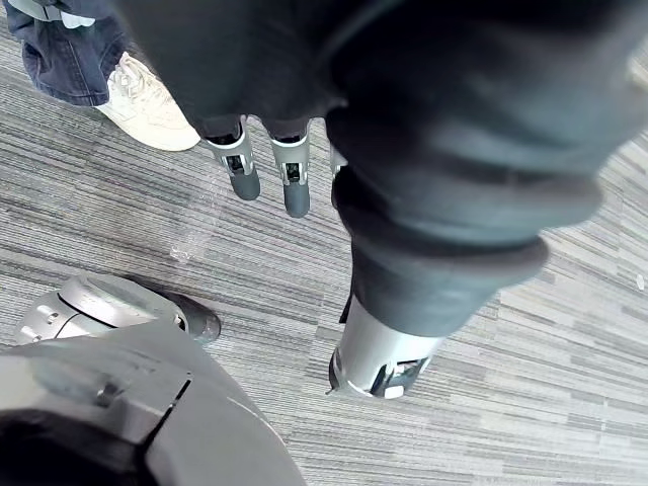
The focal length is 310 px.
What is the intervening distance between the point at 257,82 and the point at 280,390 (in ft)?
1.866

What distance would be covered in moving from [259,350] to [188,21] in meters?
0.544

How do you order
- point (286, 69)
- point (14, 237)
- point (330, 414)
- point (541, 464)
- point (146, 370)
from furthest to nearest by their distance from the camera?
point (541, 464)
point (330, 414)
point (14, 237)
point (146, 370)
point (286, 69)

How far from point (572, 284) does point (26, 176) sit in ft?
3.907

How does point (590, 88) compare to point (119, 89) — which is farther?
point (119, 89)

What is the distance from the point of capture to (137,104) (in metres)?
0.467

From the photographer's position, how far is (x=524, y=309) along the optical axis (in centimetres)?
79.1

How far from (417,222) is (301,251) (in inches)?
20.60

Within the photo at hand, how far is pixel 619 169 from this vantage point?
94.6 cm

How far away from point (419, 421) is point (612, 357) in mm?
647

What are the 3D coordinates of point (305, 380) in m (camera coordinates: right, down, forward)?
(-0.052, 0.235, 0.579)

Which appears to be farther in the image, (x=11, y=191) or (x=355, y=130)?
(x=11, y=191)

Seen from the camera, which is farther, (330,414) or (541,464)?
(541,464)

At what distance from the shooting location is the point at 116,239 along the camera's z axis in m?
0.478

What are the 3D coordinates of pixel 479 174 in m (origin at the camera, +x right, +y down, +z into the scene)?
(0.027, -0.015, 0.057)

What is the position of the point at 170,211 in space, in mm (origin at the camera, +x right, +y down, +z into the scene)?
(-267, -73, 507)

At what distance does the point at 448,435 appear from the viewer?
705 mm

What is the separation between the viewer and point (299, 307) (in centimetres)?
57.8

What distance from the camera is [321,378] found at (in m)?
0.591

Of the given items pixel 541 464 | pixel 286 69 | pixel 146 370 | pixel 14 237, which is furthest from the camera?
pixel 541 464

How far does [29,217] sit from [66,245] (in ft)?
0.200

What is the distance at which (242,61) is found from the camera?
0.236 ft

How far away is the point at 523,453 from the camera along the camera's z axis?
2.532ft
